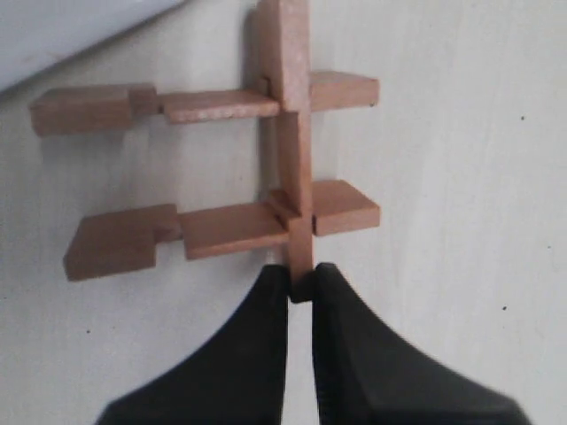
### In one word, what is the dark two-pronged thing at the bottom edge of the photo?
Gripper

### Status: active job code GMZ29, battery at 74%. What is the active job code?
The active job code is GMZ29.

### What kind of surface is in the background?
A pale, lightly speckled surface

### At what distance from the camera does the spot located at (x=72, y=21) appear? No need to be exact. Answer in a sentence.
The spot located at (x=72, y=21) is at a depth of 4 in.

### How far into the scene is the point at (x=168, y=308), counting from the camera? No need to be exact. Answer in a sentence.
The estimated depth of the point at (x=168, y=308) from the camera is 5 in.

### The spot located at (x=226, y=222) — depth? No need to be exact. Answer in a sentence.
From where the picture was taken, the spot located at (x=226, y=222) is about 5 in away.

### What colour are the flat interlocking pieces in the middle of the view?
Reddish brown

